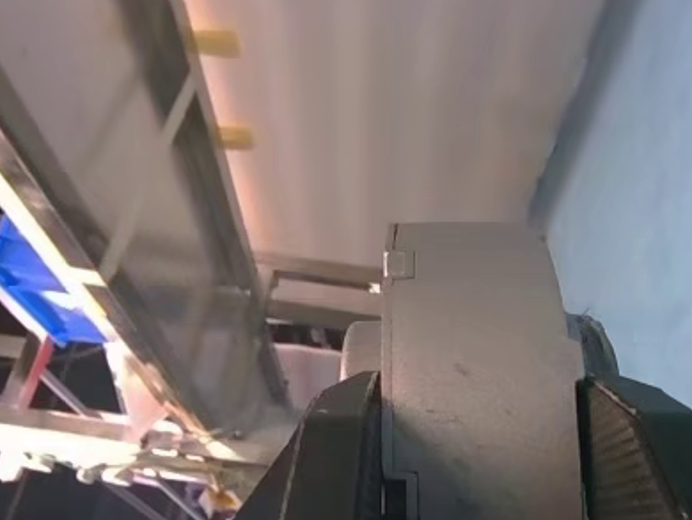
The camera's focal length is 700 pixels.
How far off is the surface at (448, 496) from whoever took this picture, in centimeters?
8.2 cm
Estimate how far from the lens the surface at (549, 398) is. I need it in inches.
3.4 in
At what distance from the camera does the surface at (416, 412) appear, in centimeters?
8.7 cm
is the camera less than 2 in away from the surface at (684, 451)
No
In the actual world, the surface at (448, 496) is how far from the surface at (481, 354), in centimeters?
1.9 cm
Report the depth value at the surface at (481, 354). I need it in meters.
0.091 m
